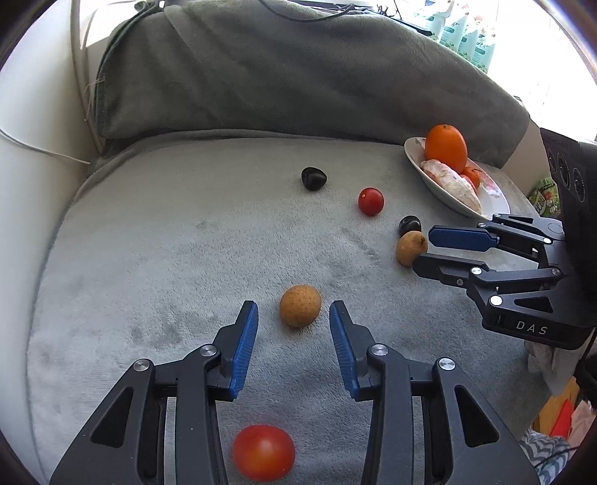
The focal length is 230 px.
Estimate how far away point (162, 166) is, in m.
0.22
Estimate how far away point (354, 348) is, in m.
0.08
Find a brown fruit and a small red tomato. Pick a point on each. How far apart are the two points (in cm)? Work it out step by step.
Brown fruit: pixel (411, 244), depth ≈ 16.1 cm
Small red tomato: pixel (369, 197), depth ≈ 19.4 cm
Gap across the image ≈ 4.8 cm
Depth gap = 19.4 − 16.1 = 3.3 cm
Straight-line distance = √(gap across the image² + depth gap²) = √(4.8² + 3.3²) = 5.8 cm
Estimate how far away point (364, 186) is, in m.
0.23
